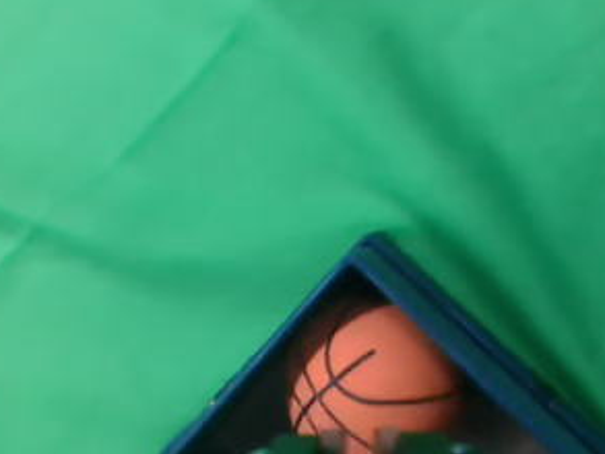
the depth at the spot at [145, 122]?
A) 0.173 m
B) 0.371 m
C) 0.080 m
B
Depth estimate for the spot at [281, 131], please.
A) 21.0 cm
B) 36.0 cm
B
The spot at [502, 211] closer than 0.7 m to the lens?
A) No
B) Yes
B
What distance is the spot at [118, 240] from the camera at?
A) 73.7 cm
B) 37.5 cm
B
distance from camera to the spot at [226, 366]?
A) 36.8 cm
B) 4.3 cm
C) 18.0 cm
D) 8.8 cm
A
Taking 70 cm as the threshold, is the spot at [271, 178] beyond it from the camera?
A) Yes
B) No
B
